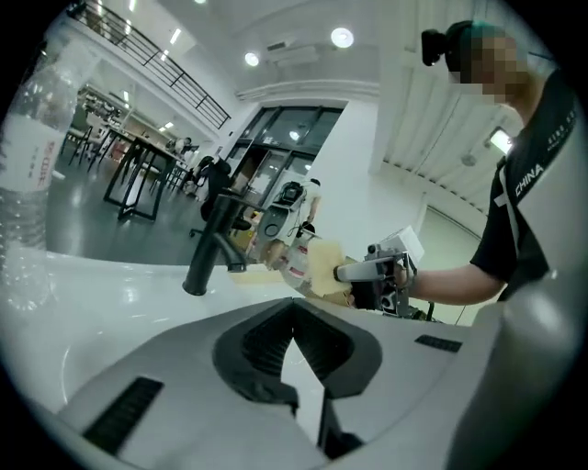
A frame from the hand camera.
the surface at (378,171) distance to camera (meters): 2.270
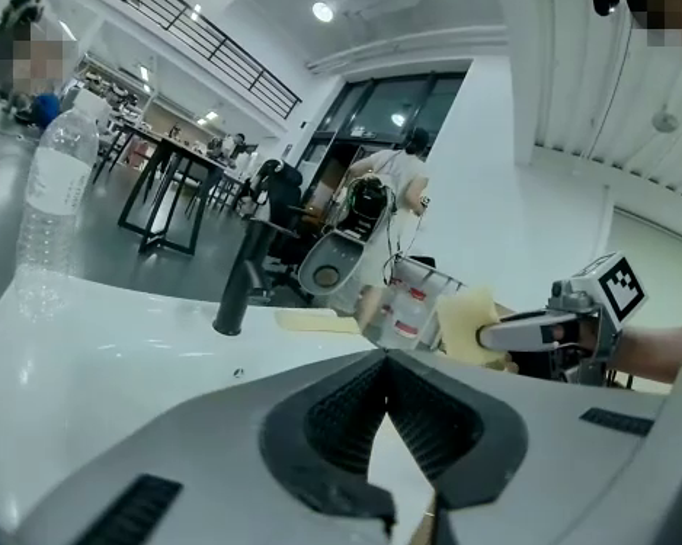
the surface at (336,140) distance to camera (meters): 4.331
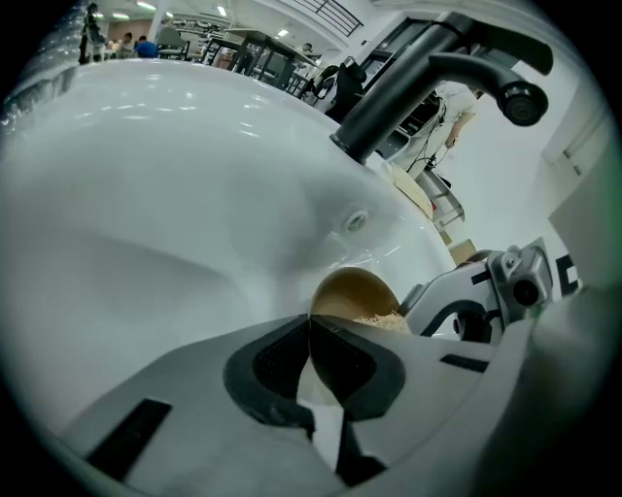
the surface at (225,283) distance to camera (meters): 0.098
